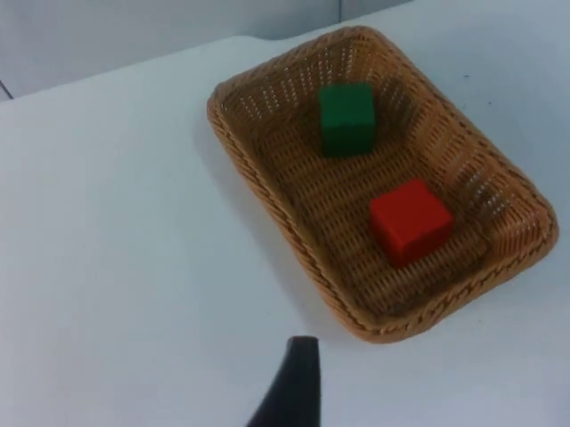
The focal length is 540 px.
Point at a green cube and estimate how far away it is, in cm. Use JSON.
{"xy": [347, 104], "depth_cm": 50.5}
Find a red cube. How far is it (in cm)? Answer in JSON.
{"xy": [411, 221], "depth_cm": 44.4}
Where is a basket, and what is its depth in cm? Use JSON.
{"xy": [264, 110], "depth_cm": 55.1}
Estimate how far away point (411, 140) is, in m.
0.539
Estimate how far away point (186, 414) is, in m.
0.440
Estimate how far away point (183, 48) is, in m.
0.636
